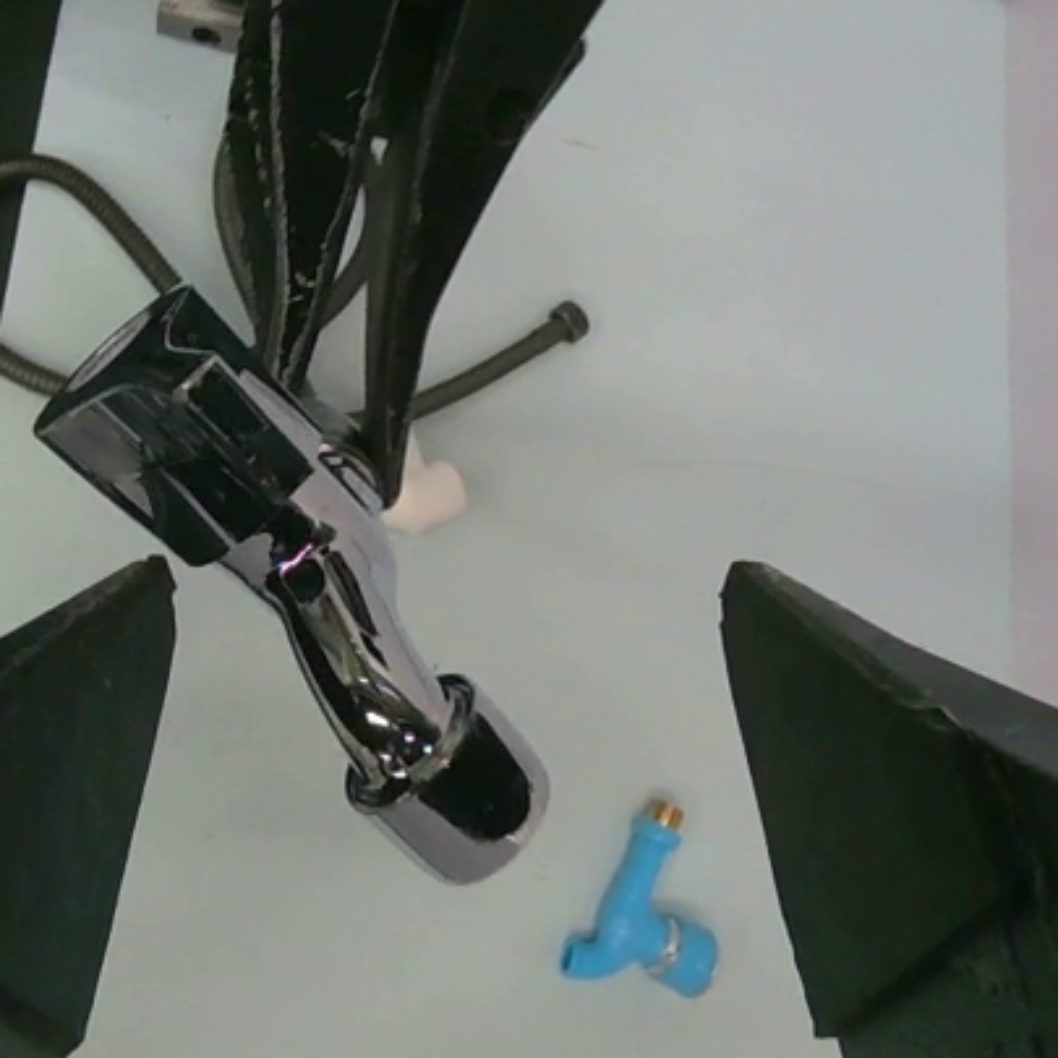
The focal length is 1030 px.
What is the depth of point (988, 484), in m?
0.748
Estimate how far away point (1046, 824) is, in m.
0.068
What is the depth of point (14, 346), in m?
0.497
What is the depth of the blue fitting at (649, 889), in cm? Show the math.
Physical span ~ 9.1 cm
Endpoints: (637, 967), (664, 800)
Apparent span = sqrt((664 - 637)**2 + (967 - 800)**2) = 169 px
Depth = focal length * physical span / apparent span = 1030 * 9.1 / 169 = 55.5 cm
